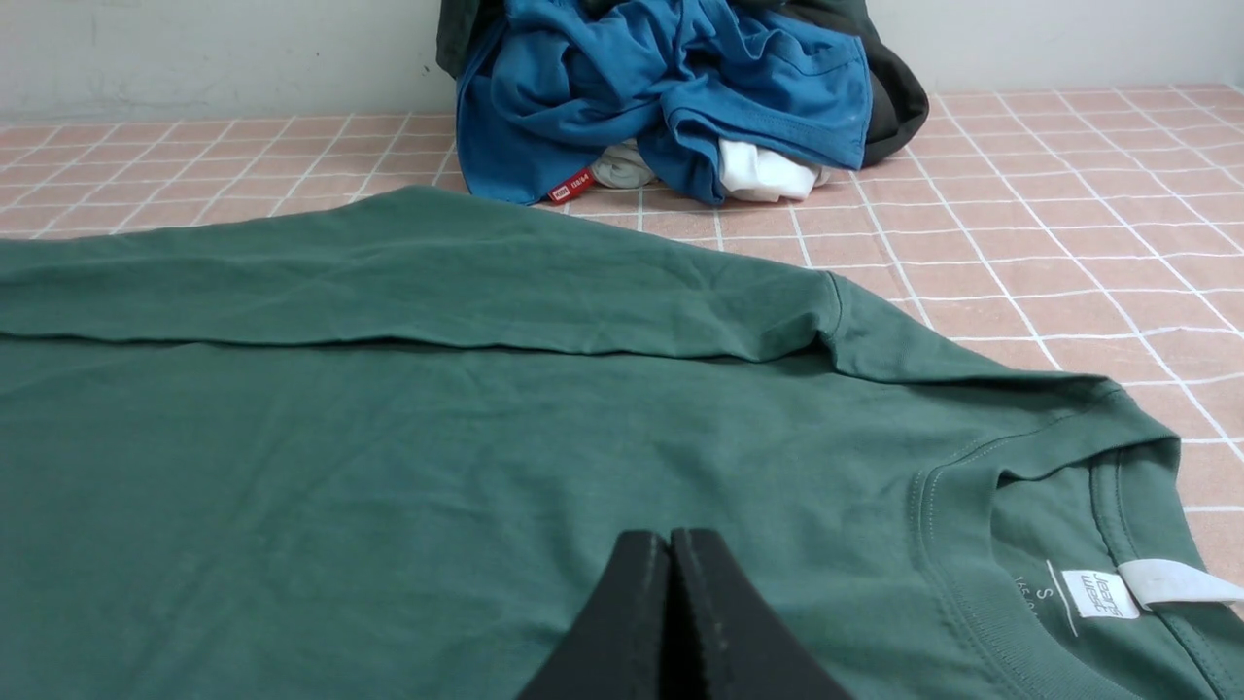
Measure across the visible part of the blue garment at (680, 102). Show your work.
True size ≈ 27.0 cm
Endpoints: (458, 102), (871, 102)
Size in the image = 871 - 458 = 413 px
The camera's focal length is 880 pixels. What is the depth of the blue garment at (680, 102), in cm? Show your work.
Depth = focal length · true size / size in the image = 880 · 27.0 / 413 = 57.5 cm
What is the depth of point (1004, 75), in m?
0.755
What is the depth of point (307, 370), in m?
0.427
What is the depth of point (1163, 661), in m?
0.268
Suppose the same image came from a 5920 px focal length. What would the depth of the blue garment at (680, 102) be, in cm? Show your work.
Depth = focal length · true size / size in the image = 5920 · 27.0 / 413 = 387.0 cm
